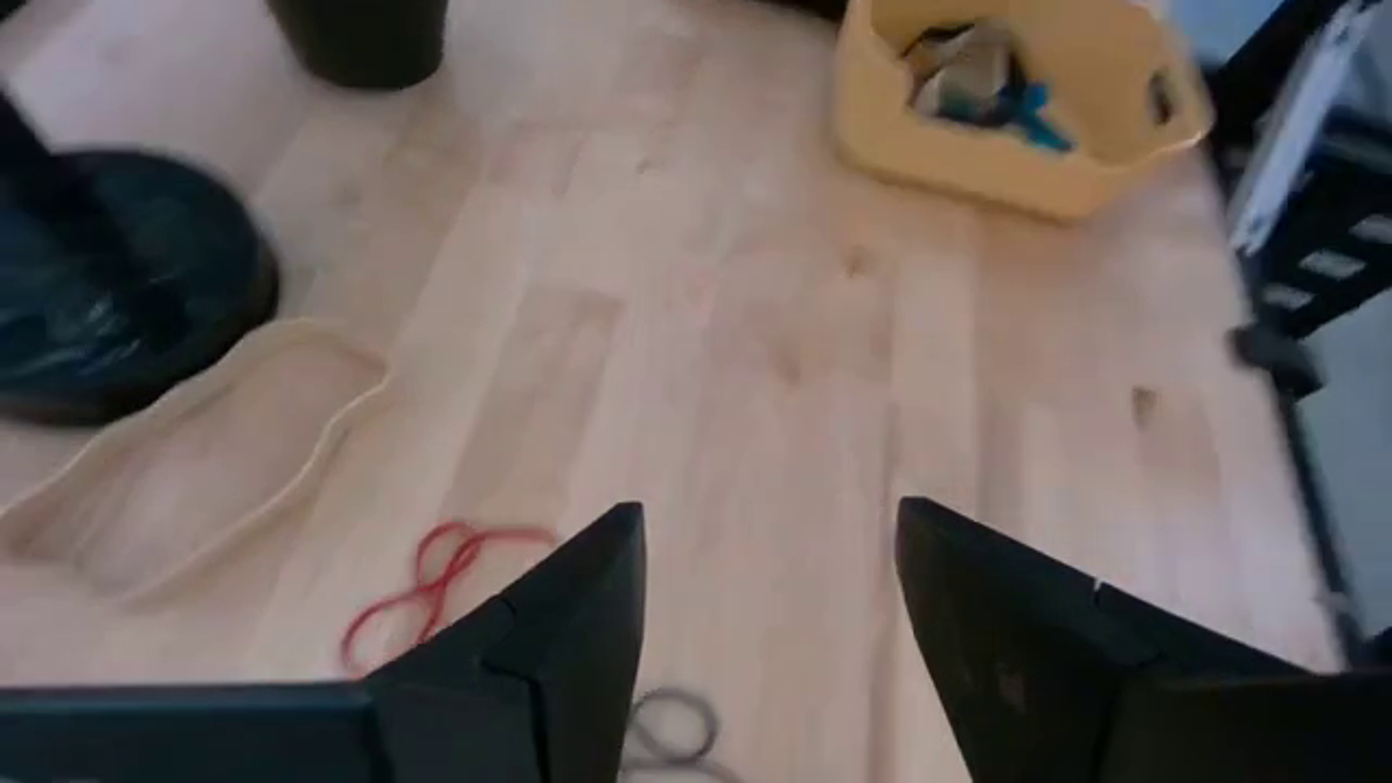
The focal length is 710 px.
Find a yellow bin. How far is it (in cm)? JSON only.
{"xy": [1103, 53], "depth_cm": 45.7}
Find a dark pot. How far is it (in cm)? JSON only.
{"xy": [364, 42], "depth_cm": 35.5}
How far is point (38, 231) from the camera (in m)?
0.278
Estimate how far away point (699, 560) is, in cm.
29.9
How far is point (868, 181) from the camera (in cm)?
43.3
